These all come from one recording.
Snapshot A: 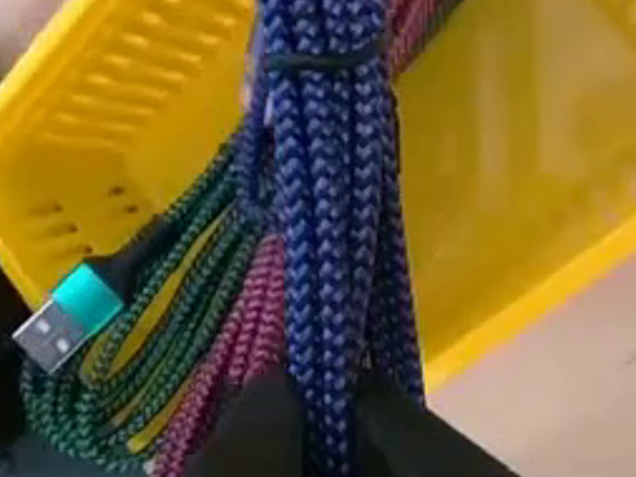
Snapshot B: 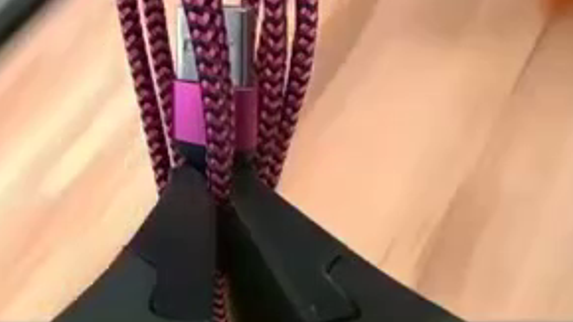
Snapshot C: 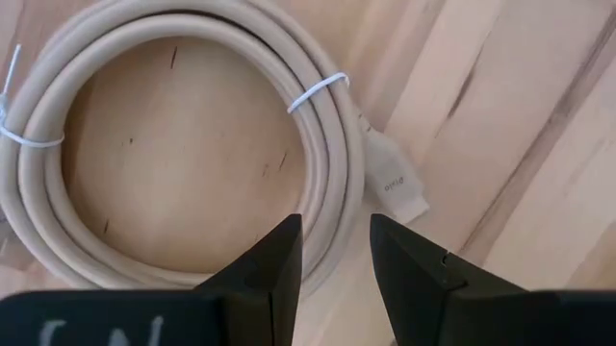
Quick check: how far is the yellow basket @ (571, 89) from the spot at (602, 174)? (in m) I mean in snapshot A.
0.022 metres
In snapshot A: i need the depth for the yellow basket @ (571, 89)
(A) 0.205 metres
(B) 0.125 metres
(A) 0.205 metres
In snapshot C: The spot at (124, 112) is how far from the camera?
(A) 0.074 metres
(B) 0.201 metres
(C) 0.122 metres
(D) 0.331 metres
(C) 0.122 metres
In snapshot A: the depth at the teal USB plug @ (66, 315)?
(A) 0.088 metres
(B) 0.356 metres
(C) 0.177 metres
(C) 0.177 metres
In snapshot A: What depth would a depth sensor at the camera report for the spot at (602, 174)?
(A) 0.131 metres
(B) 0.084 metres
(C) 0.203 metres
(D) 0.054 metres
(C) 0.203 metres
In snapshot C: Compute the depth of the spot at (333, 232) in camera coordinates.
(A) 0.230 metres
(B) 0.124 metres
(B) 0.124 metres
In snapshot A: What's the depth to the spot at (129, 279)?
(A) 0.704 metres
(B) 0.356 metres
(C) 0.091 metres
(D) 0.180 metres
(D) 0.180 metres
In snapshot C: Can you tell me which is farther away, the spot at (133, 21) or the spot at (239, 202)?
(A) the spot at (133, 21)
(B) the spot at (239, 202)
(B) the spot at (239, 202)
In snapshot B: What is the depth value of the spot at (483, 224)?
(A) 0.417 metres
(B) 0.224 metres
(A) 0.417 metres
